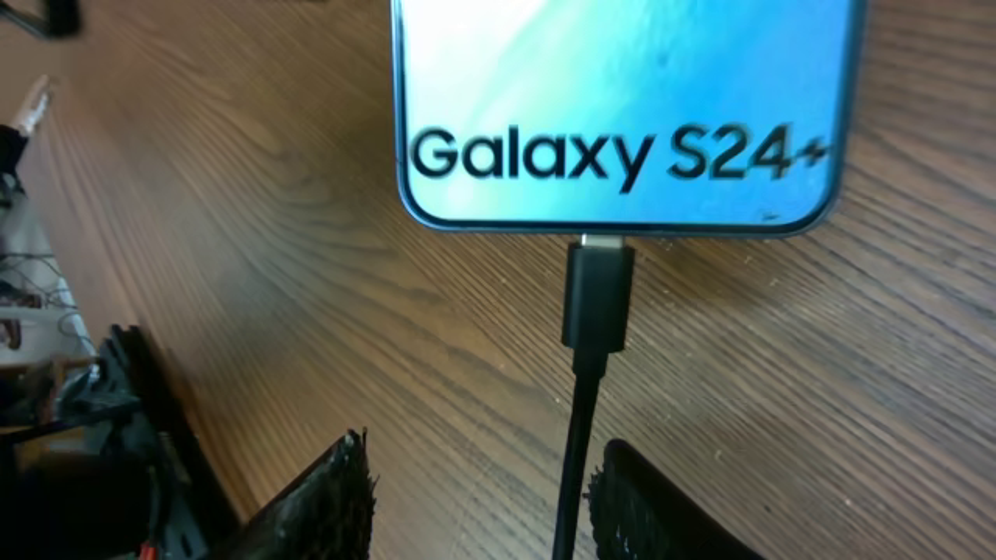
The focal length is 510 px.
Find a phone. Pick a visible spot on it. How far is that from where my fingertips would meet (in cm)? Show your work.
Where the fingertips would meet: at (492, 463), depth ≈ 9.5 cm
Phone: at (634, 117), depth ≈ 8.2 cm
Forward = object depth − fingertip depth = 8.2 − 9.5 = -1.3 cm
Right of the fingertips ≈ 2.3 cm
Down from the fingertips ≈ -6.1 cm
Total distance = √(forward² + right² + down²) = √((-1.3)² + 2.3² + (-6.1)²) = 6.6 cm
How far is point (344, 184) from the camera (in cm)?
32.5
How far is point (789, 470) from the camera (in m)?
0.18
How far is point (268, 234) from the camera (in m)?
0.36
